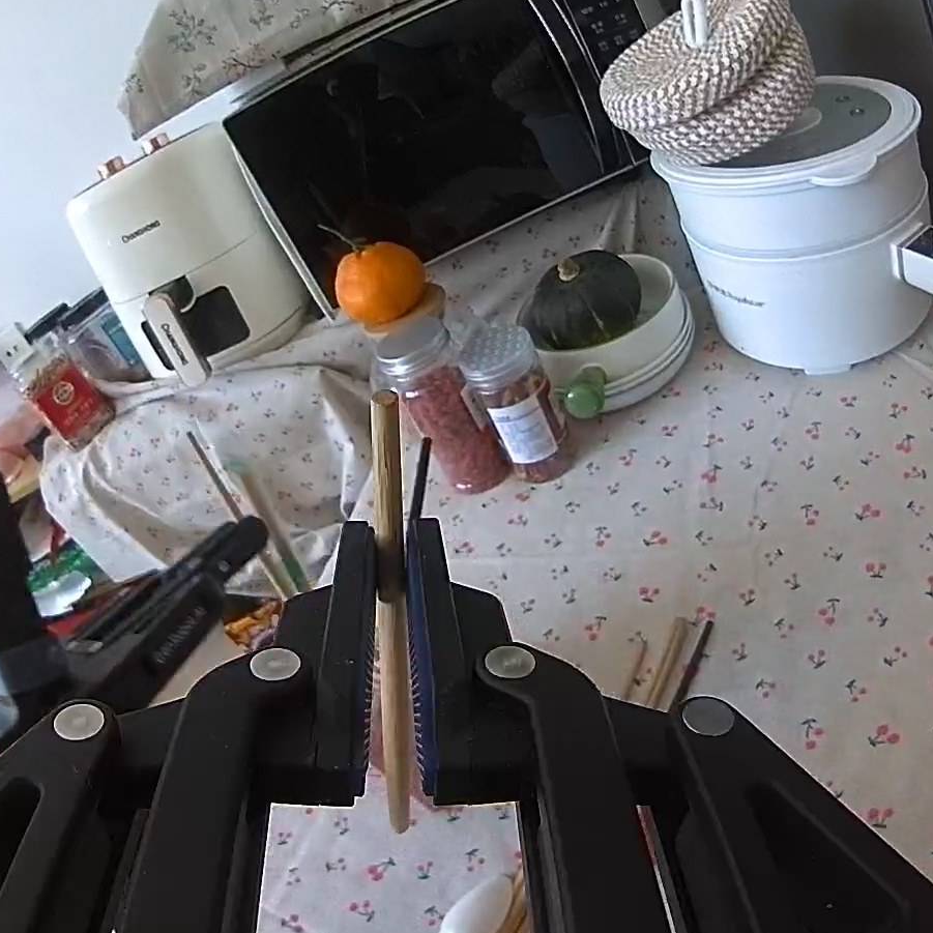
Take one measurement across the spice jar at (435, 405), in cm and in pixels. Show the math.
Physical size ≈ 15.3 cm
Edges: (400, 327), (476, 492)
Size in the image = sqrt((476 - 400)^2 + (492 - 327)^2) = 182 px
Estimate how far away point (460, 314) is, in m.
0.71
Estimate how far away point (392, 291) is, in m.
0.56
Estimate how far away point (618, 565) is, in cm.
40.2
